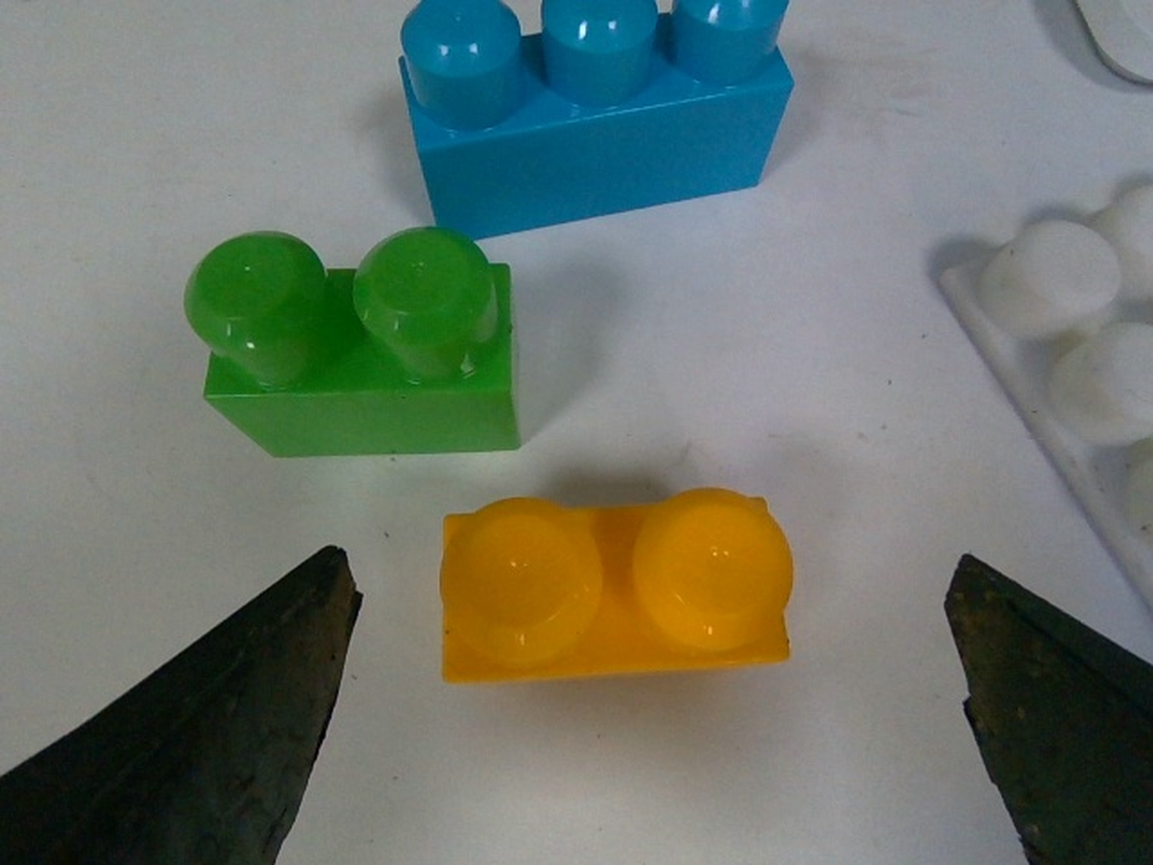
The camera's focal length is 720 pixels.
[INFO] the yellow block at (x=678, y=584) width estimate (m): 0.030
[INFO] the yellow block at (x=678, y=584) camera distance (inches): 4.5
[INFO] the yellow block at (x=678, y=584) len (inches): 2.2
